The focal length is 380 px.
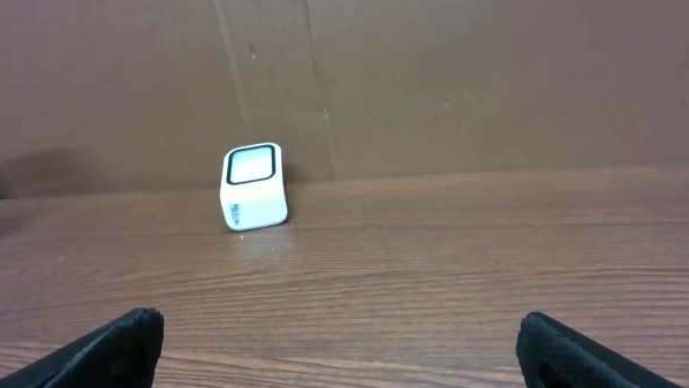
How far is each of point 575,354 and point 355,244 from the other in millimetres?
397

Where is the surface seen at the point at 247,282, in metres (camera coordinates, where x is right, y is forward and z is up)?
(-0.111, 0.426, -0.101)

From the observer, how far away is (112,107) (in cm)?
68.5

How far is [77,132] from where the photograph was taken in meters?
0.72

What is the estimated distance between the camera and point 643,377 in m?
0.06

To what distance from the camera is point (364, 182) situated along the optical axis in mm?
628

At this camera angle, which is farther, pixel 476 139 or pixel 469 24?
pixel 476 139

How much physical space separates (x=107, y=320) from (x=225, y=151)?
360 millimetres

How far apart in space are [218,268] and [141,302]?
0.09 meters

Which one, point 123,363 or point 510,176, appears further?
point 510,176

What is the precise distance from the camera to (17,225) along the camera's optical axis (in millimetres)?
670

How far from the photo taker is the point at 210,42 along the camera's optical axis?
0.60m

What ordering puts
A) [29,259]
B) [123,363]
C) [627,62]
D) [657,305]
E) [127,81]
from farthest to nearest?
[127,81] → [29,259] → [627,62] → [657,305] → [123,363]

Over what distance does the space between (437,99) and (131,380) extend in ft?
1.85

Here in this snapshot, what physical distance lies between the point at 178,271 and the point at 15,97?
0.57 metres

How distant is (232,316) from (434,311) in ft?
0.66

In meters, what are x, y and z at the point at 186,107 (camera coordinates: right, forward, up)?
(-0.280, 0.657, 0.153)

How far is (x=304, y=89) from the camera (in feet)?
1.99

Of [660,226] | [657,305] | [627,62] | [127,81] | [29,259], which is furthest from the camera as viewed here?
[127,81]

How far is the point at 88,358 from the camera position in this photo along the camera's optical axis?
6.9cm

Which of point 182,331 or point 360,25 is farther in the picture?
point 360,25

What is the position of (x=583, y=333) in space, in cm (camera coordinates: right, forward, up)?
(19.6, 30.5, -11.4)

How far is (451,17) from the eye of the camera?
523 millimetres
